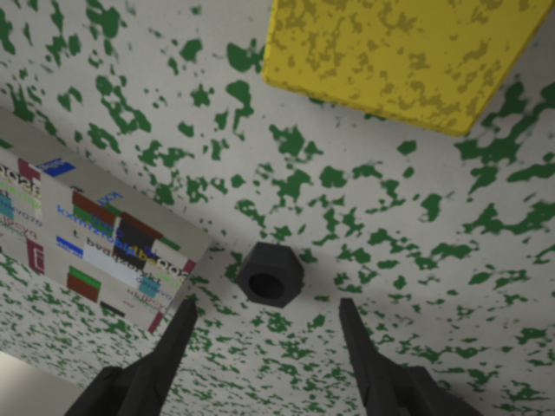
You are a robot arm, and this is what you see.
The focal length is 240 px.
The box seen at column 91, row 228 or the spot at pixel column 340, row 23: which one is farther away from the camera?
the box seen at column 91, row 228
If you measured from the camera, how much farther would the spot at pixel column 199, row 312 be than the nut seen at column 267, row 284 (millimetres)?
47 millimeters
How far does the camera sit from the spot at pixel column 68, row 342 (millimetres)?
289 millimeters
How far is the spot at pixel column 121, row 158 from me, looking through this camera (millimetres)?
125 millimeters
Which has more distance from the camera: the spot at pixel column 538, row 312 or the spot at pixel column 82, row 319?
the spot at pixel column 82, row 319
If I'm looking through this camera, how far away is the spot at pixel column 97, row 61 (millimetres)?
101 millimeters
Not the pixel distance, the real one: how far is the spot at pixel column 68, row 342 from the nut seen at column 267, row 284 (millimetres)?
313 millimeters
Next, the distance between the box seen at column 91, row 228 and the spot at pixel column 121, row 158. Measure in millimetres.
40 millimeters
